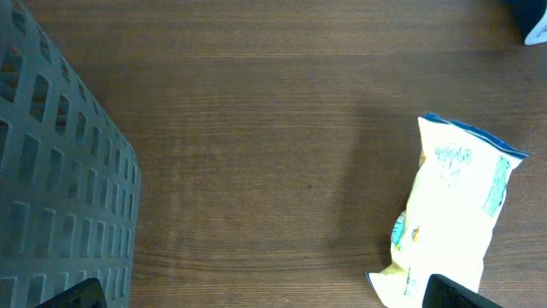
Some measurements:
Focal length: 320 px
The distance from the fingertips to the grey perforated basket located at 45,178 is 159 mm.
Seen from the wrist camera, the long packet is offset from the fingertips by 174 mm right.
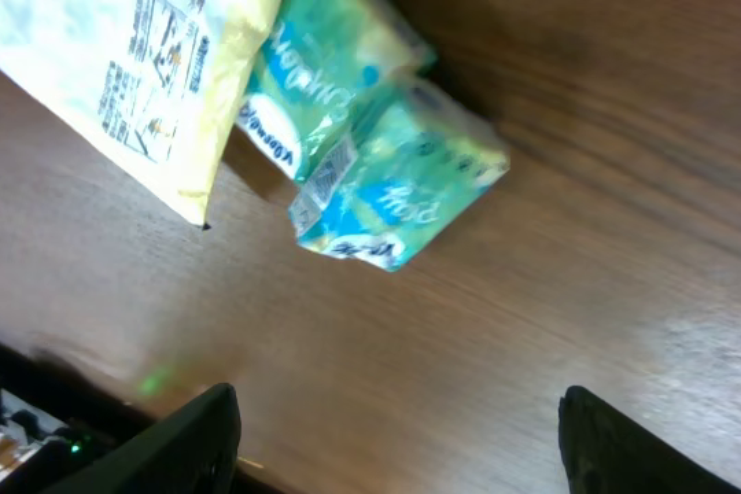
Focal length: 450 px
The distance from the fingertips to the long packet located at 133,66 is 164 mm.
